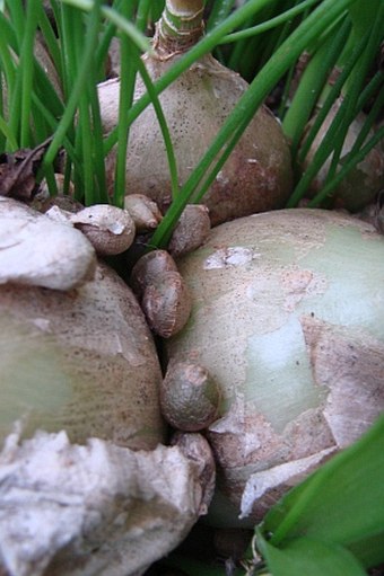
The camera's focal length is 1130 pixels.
i need the depth for the peeling skin flake at (278, 479)
12.5 inches
Okay, and how long is the peeling skin flake at (278, 479)?
1.2 inches
